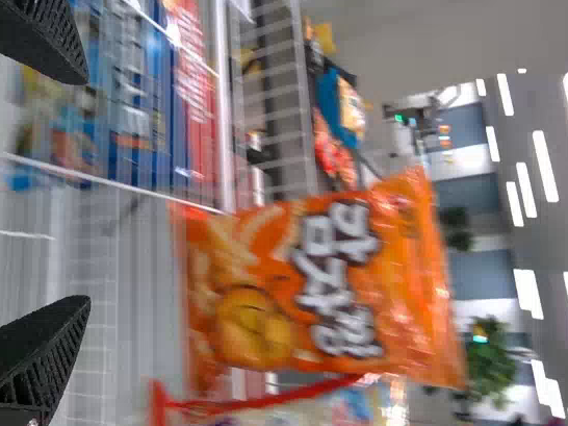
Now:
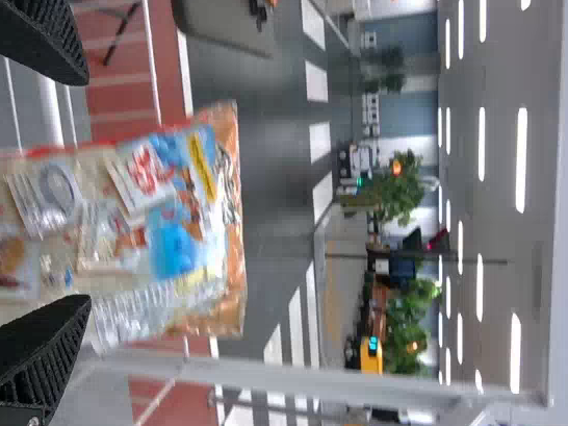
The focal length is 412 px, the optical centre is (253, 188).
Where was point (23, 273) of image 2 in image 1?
out of view
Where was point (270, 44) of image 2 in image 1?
hidden
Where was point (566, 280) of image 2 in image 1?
out of view
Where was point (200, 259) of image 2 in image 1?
out of view
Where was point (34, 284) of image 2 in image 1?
out of view
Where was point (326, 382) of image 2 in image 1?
out of view
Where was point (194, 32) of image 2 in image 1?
hidden
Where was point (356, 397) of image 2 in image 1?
out of view
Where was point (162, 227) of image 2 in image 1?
out of view
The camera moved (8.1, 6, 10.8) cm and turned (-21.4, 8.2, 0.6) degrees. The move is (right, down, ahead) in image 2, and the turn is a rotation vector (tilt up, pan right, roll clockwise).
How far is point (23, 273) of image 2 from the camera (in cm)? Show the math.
Match in image 1: out of view, so can't triangulate
Depth ≈ 20.1 cm
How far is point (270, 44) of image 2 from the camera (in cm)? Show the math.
Match in image 1: hidden, so can't triangulate
Depth ≈ 153.6 cm
